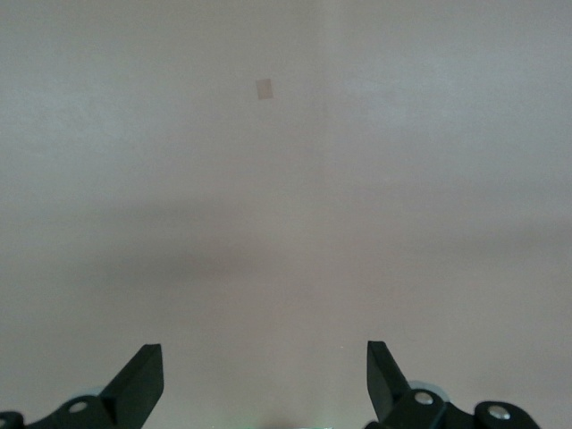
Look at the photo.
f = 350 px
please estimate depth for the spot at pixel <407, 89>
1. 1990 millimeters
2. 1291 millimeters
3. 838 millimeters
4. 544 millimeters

4

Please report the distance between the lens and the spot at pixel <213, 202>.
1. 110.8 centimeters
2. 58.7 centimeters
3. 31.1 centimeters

2

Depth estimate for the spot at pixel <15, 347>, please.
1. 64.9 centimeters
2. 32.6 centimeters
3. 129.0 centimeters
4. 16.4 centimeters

1

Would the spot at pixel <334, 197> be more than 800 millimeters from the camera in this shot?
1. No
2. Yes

1

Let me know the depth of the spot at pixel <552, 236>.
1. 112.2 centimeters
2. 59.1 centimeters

2

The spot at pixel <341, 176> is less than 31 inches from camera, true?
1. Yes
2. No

1

